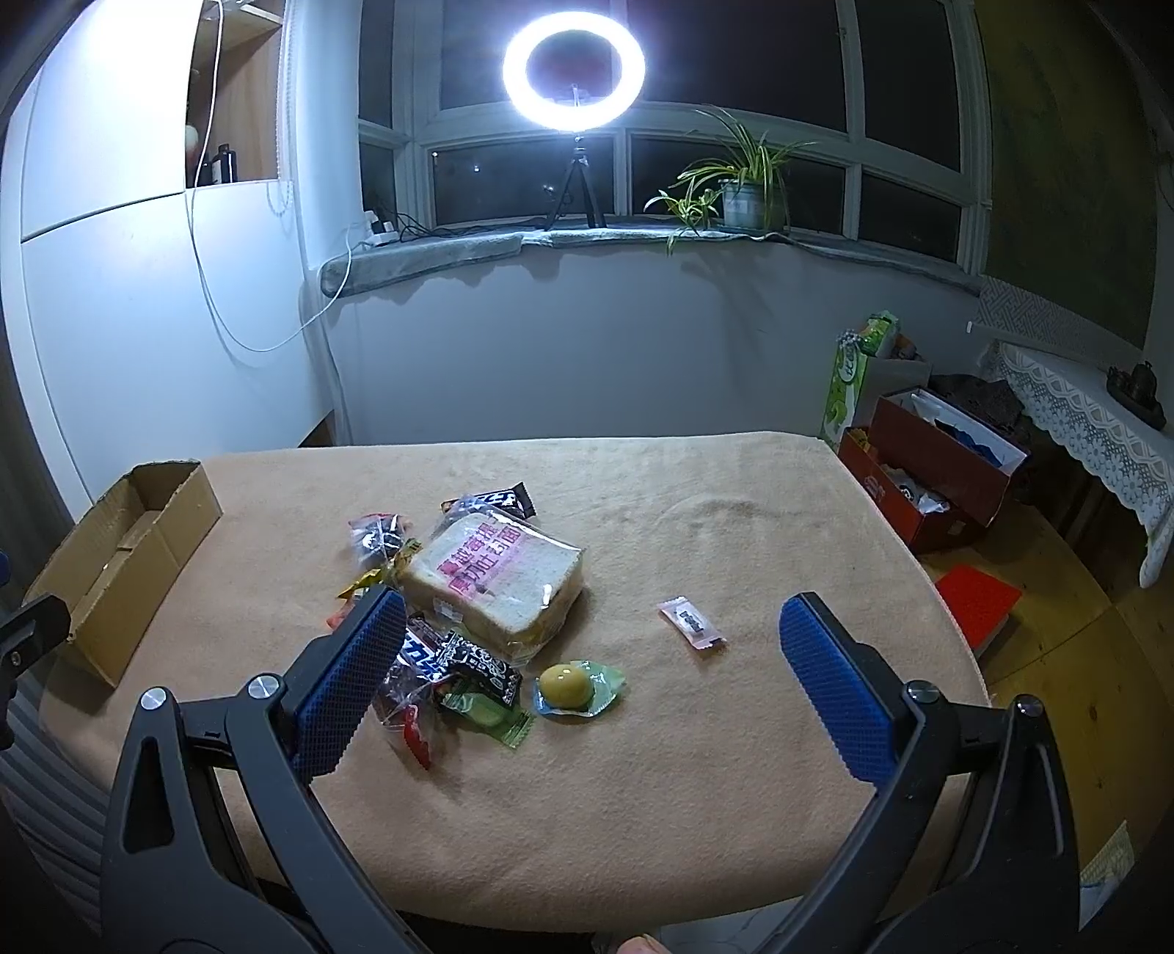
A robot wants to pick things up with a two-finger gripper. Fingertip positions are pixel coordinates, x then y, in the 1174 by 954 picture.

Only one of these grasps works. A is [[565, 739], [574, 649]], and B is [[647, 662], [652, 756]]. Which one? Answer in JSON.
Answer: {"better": "A", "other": "misses"}

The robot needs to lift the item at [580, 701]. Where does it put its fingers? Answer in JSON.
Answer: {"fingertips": [[568, 733], [586, 652]]}

